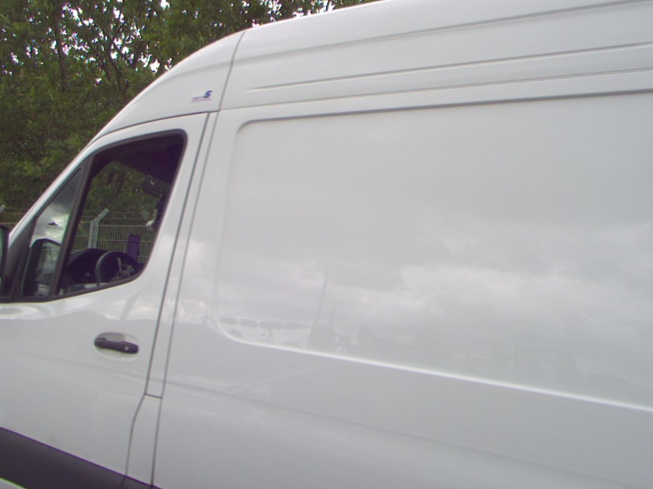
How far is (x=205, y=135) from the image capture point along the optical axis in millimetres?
2182

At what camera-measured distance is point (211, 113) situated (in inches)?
87.4

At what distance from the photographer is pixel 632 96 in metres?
1.52

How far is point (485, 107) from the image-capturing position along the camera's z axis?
1652 millimetres

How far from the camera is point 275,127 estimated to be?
6.75 ft

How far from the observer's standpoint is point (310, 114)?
201cm

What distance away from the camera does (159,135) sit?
231cm

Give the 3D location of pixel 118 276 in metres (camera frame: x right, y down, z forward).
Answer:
(-0.84, 0.12, 2.19)

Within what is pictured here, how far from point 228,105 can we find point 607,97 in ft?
4.19

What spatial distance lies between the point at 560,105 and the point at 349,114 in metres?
0.62

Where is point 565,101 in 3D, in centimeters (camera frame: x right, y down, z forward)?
(61, -35, 156)

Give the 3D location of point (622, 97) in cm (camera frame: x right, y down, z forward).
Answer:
(73, -35, 152)

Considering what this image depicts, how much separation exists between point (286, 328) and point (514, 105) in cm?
88

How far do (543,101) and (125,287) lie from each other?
163 cm

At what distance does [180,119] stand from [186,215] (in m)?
0.96

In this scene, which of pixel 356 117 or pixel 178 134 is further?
pixel 178 134

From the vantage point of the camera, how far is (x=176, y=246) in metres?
2.87

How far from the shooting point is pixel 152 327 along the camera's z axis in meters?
2.04

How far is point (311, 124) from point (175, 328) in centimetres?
86
